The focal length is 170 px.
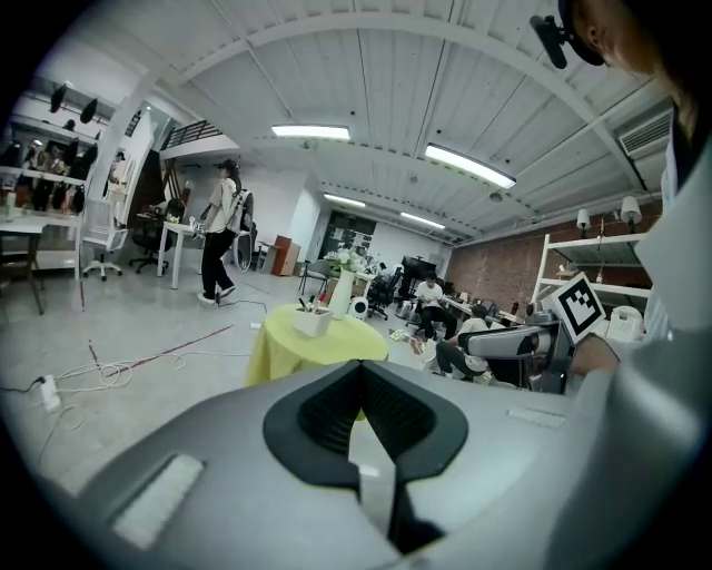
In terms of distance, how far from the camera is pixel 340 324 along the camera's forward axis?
0.733 metres

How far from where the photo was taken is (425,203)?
3790 mm

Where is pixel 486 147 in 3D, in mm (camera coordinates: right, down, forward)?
(1636, -1721, 1468)

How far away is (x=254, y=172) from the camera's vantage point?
377.7 cm

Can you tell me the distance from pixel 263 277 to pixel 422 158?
3.785 m

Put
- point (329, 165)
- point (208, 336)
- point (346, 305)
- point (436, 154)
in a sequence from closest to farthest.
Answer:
1. point (346, 305)
2. point (208, 336)
3. point (436, 154)
4. point (329, 165)

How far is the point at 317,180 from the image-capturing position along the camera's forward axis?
4.311 meters

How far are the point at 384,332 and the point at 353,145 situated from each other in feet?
10.302

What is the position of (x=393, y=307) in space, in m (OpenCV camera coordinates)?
(0.962, 0.687, 4.485)

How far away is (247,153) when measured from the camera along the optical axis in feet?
10.003

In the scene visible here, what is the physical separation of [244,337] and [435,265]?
486.7 cm

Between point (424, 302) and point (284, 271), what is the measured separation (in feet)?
10.777

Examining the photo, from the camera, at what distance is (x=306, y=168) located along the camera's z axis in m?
3.653

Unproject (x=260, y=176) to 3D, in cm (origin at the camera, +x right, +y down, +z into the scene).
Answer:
(-266.5, -292.2, 378.9)

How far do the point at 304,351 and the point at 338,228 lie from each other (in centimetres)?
485.5

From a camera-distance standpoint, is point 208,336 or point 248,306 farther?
point 248,306

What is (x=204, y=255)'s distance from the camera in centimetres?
143.3

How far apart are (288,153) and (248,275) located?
9.178 feet

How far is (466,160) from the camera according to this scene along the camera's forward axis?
4.860ft

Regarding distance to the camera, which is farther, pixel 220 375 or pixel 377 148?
pixel 377 148

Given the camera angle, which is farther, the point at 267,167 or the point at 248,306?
the point at 267,167

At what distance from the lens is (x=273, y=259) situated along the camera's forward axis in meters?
3.792

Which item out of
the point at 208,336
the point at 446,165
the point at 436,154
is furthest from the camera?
the point at 446,165
